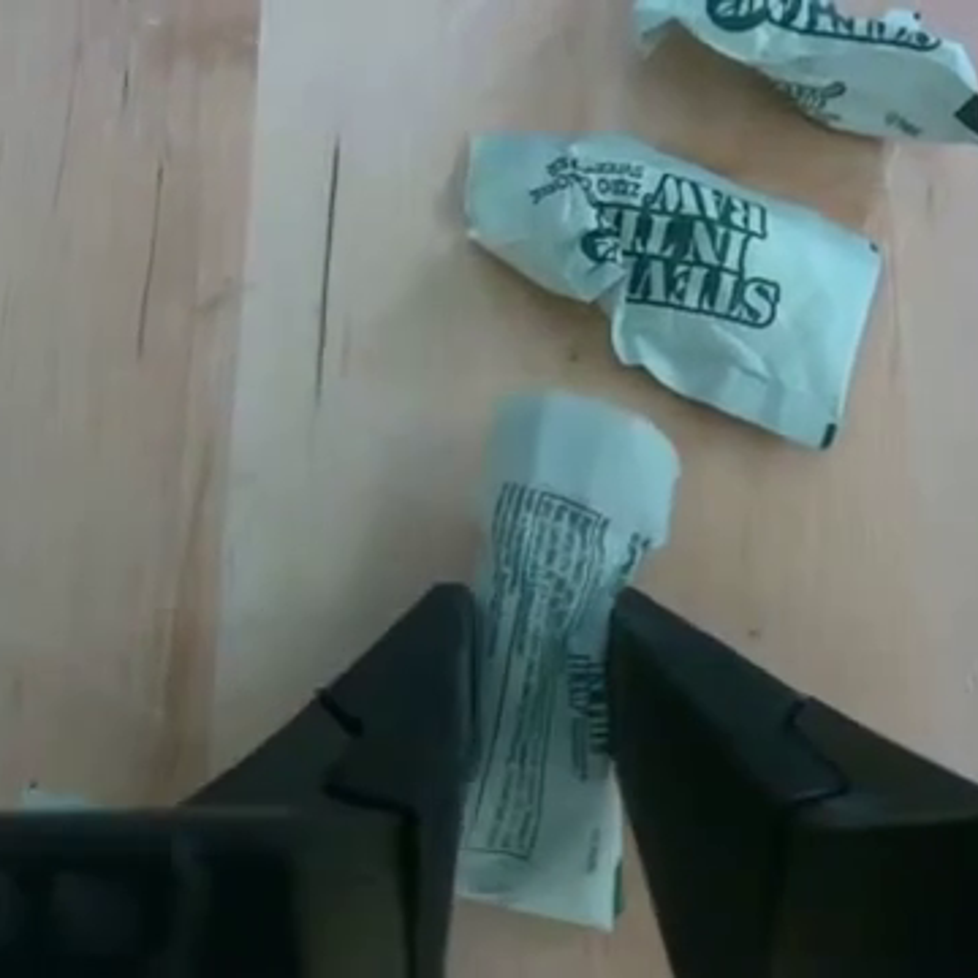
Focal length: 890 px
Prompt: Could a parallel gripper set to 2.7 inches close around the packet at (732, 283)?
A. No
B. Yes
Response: B

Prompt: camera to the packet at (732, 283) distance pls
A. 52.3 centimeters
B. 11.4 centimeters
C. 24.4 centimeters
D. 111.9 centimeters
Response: B

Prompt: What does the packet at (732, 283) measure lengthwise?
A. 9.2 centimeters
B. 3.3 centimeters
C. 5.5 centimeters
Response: C

